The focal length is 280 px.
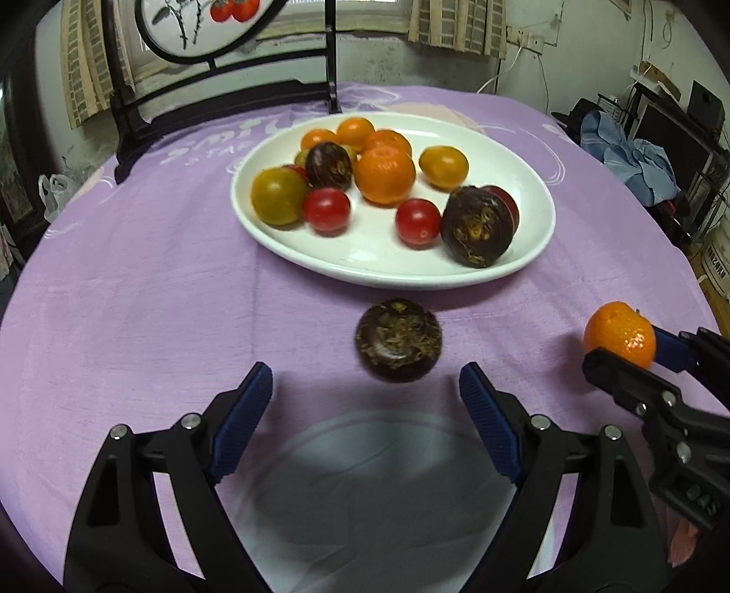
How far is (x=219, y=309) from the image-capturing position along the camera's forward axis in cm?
15.2

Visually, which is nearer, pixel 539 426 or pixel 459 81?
pixel 539 426

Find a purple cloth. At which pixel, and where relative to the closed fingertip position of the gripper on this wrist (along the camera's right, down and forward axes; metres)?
[136,297], offset (-0.165, -0.030, 0.024)

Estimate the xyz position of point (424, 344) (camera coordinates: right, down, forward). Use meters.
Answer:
(0.027, 0.025, 0.123)

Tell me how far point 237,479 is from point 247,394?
5.5 centimetres

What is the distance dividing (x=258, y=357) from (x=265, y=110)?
0.40 metres

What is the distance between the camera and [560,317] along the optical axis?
0.15 m

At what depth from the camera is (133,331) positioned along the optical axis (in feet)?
0.46

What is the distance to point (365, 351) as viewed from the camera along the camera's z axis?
0.12 metres

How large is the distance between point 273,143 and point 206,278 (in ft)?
0.49

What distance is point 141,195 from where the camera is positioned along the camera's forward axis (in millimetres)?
233

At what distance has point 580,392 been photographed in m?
0.12

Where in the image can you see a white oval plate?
[365,268]

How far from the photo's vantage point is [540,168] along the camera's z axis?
0.863ft

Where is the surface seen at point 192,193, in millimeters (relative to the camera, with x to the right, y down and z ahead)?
(-167, -94, 224)

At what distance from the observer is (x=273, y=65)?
0.70 metres

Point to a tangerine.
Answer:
(619, 335)

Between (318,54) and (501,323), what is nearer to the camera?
(501,323)

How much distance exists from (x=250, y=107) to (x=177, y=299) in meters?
0.32

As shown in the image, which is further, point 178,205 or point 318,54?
point 318,54
